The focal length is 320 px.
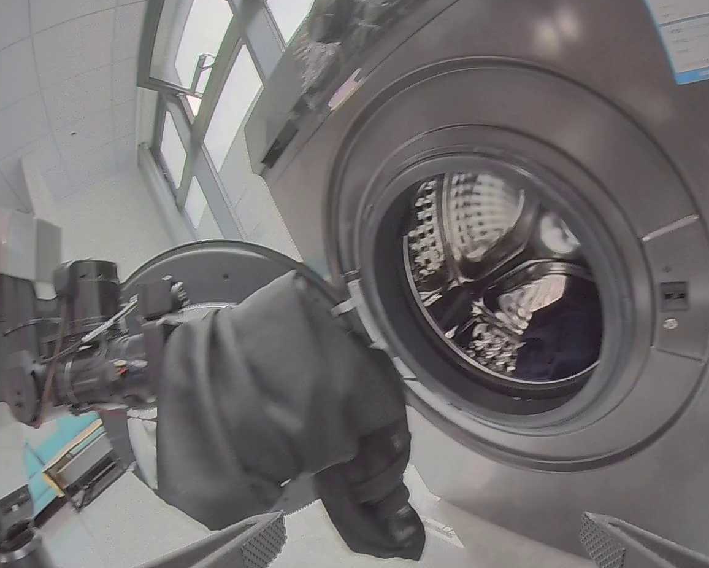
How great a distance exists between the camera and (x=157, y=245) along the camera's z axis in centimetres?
363.6

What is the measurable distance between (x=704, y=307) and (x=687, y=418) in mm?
104

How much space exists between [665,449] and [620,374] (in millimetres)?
92

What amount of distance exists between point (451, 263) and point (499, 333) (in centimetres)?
18.6

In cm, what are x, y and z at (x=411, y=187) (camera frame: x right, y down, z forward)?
(5.4, -9.8, 32.0)

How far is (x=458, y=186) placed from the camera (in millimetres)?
593

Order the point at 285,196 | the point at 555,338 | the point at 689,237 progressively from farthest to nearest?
the point at 285,196
the point at 555,338
the point at 689,237

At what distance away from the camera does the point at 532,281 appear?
53.5 centimetres

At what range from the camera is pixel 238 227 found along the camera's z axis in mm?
2802

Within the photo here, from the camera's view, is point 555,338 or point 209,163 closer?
point 555,338

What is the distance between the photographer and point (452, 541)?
18.52 inches

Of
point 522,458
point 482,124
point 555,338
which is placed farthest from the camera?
point 555,338

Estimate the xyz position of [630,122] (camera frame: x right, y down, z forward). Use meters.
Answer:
(0.158, -0.110, 0.144)

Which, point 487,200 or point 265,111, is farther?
point 487,200

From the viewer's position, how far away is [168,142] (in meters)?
3.274

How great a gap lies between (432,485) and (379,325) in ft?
1.333

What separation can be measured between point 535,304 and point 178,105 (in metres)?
3.354

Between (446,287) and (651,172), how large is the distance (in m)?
0.553

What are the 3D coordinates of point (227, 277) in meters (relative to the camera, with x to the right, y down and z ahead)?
(-0.171, -0.012, 0.434)

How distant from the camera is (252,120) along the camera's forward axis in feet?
1.544

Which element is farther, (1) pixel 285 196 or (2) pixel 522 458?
(1) pixel 285 196

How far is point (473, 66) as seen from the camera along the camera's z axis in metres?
0.212

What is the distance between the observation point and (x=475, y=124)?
0.239 metres
